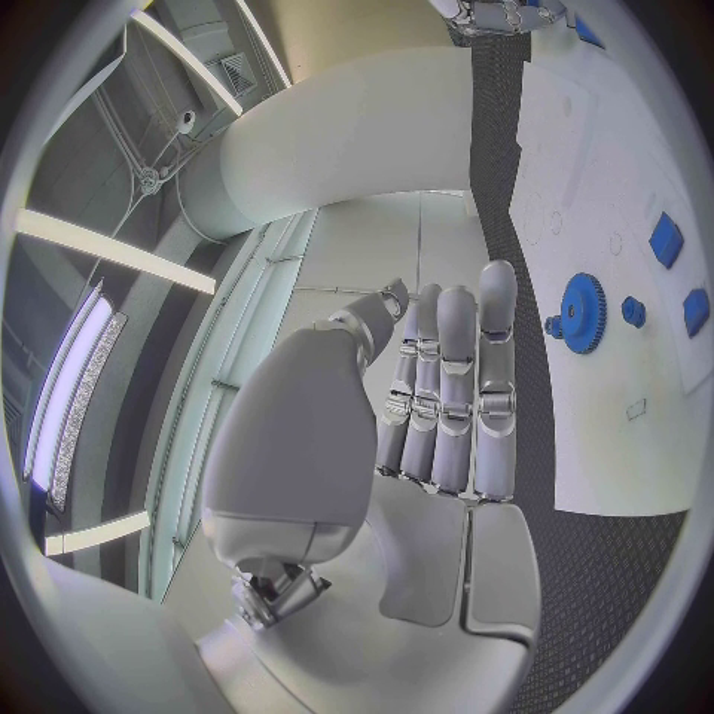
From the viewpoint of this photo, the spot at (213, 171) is 3.4 ft away.
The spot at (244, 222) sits 4.7 ft from the camera.
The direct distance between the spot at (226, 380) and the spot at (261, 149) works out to 4.9 ft.
